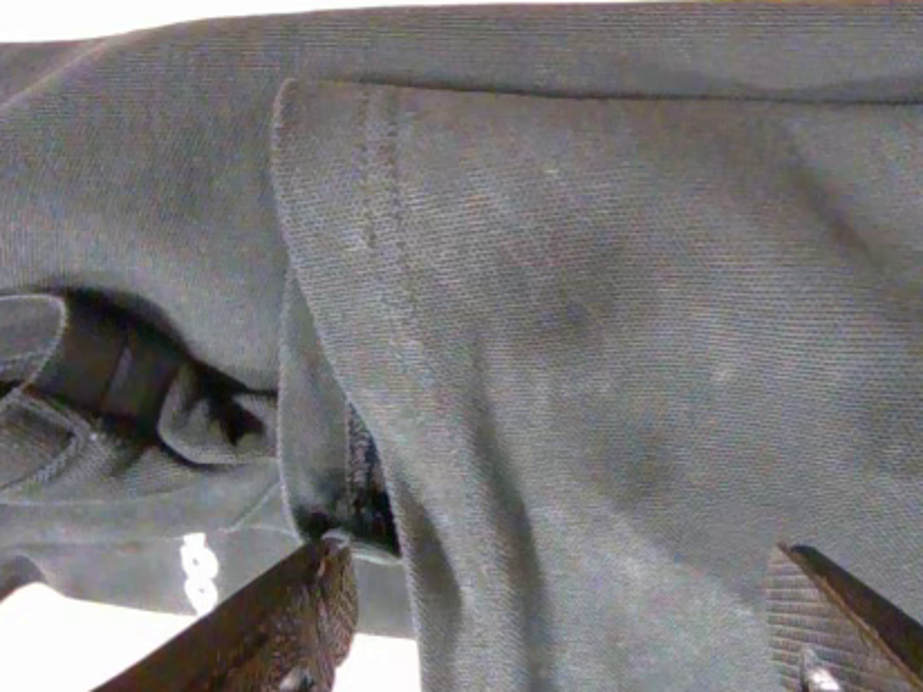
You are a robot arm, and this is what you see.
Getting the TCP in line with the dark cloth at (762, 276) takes 4 cm to the right and 2 cm up.
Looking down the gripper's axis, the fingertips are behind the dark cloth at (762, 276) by 5 cm.
